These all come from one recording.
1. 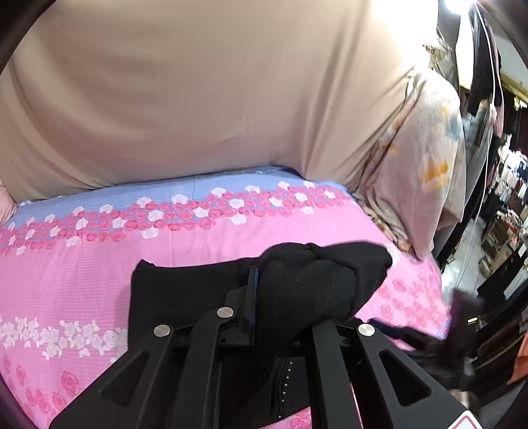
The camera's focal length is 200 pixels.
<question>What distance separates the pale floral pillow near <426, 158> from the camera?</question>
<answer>The camera is 0.432 m from the pale floral pillow near <426, 158>.</answer>
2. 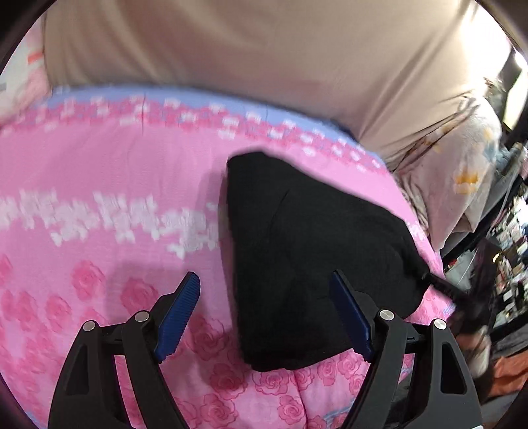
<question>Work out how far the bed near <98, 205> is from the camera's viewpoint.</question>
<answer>The bed near <98, 205> sits about 0.173 m away.</answer>
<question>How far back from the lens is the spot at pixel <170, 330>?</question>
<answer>Looks like 0.068 m.</answer>
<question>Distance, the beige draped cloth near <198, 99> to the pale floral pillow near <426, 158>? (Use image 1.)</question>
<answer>I'd say 0.610 m.</answer>
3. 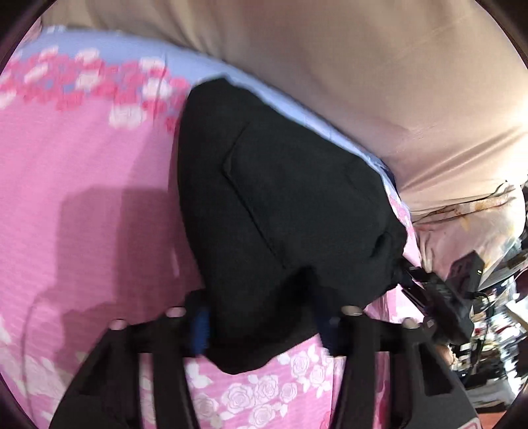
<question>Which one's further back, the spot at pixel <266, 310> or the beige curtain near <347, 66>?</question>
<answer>I'd go with the beige curtain near <347, 66>.</answer>
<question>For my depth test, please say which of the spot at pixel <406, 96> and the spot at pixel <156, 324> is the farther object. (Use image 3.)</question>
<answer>Probably the spot at pixel <406, 96>.</answer>
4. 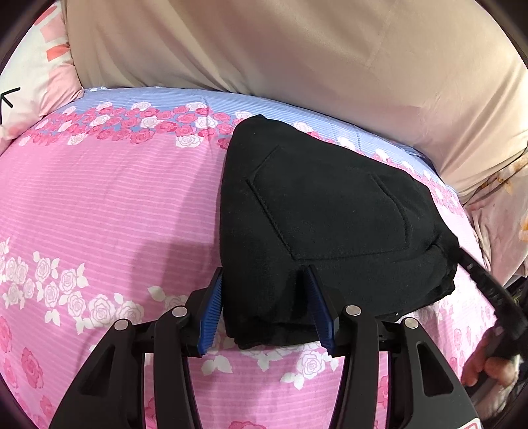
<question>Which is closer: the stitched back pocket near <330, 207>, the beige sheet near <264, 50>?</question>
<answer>The closer one is the stitched back pocket.</answer>
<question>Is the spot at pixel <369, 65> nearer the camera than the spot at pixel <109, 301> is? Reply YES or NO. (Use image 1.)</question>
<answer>NO.</answer>
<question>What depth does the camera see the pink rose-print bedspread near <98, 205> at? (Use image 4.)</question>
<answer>It's roughly 0.151 m from the lens.</answer>
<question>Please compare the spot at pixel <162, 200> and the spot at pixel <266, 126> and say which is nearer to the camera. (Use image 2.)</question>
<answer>That's the spot at pixel <162, 200>.</answer>
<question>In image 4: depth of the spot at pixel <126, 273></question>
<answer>Its depth is about 0.129 m.</answer>
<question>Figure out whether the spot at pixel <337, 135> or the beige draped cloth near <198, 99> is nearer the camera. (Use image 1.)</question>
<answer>The beige draped cloth near <198, 99> is closest.</answer>
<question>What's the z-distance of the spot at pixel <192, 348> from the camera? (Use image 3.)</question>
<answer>About 0.063 m from the camera.</answer>
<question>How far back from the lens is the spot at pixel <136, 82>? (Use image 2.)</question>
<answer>0.354 m from the camera.</answer>
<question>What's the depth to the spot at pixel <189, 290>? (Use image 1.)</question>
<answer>Roughly 0.229 m.</answer>
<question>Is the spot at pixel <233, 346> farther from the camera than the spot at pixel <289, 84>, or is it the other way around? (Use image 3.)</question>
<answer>The spot at pixel <289, 84> lies farther out.</answer>
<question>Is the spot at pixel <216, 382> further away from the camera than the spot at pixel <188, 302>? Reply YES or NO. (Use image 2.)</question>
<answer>YES.</answer>
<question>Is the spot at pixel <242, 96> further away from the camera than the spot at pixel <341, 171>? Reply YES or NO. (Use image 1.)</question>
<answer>NO.</answer>
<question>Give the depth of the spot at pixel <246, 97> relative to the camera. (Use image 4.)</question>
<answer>0.355 m.</answer>
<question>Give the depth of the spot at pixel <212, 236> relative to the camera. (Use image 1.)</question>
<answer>About 0.399 m.</answer>
